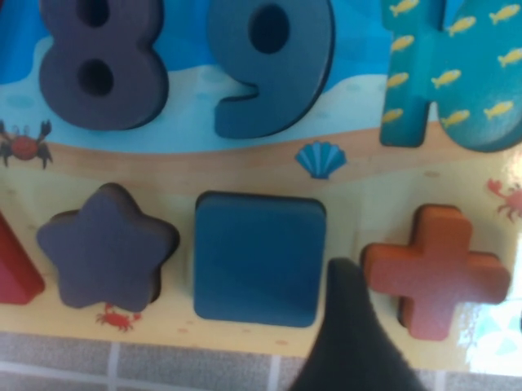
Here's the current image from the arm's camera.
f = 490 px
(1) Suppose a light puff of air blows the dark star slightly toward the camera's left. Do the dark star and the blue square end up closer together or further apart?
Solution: further apart
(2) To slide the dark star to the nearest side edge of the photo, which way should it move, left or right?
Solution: left
